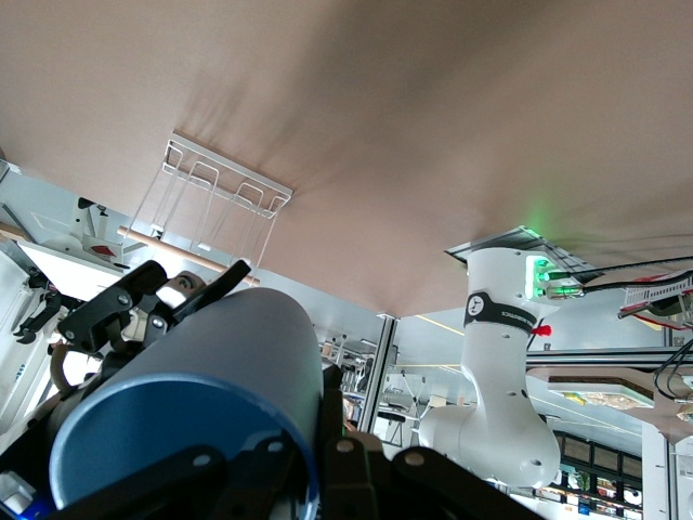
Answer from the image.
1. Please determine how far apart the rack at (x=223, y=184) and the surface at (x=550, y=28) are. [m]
0.612 m
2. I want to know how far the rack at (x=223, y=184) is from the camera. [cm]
81.0 cm
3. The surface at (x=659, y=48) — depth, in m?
0.367 m
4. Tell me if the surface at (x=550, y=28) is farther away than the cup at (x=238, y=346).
Yes
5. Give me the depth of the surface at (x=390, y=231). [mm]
829 mm
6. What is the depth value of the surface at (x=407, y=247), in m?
0.879 m
